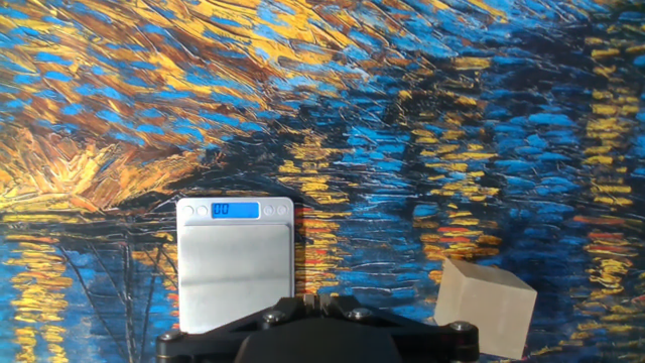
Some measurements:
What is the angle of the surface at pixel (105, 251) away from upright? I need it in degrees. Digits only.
90
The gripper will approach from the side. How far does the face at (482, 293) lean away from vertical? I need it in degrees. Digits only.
87
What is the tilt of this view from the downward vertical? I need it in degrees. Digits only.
5
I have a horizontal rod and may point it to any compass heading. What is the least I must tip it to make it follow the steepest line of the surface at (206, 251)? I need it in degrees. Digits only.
2
